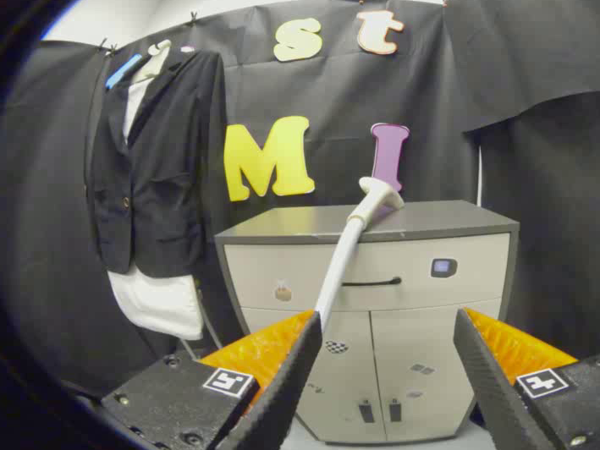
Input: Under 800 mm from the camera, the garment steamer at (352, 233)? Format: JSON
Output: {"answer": true}
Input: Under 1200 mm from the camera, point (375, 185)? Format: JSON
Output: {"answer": true}
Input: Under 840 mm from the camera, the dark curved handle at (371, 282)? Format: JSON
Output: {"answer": true}
